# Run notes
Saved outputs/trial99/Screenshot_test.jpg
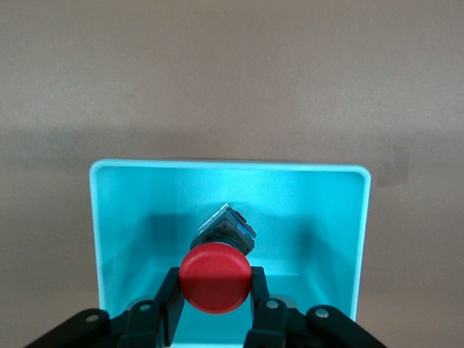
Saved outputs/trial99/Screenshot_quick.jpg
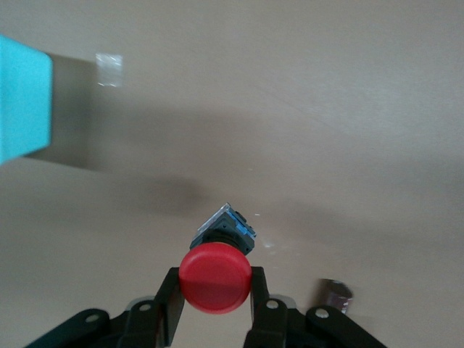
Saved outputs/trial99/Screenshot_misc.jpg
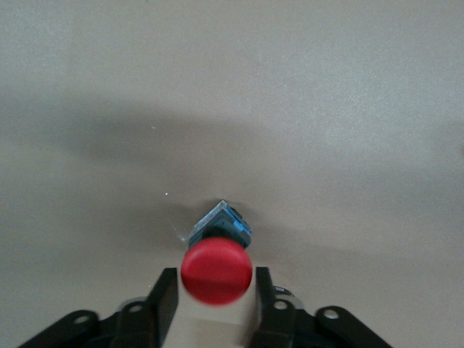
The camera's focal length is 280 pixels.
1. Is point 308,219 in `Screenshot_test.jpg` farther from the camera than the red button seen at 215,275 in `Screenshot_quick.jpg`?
Yep
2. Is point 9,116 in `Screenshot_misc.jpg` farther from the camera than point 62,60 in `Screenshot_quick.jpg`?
Nope
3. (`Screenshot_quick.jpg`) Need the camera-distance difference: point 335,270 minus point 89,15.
About 0.054 meters
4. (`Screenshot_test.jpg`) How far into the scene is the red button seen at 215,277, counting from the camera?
About 0.144 meters
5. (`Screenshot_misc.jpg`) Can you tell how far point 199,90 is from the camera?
About 0.203 meters
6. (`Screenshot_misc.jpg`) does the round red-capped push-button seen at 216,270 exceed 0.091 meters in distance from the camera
Yep
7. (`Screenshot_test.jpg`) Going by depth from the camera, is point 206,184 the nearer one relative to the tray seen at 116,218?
Nope
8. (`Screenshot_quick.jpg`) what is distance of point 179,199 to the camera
About 0.310 meters
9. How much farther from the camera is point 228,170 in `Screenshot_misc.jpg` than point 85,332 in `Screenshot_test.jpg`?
0.118 meters
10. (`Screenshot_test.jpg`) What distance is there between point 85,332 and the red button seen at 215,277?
About 0.062 meters
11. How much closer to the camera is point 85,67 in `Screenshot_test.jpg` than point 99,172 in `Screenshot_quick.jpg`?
0.104 meters
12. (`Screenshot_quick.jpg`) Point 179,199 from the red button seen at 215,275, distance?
About 0.177 meters
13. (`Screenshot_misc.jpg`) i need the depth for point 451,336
About 0.252 meters
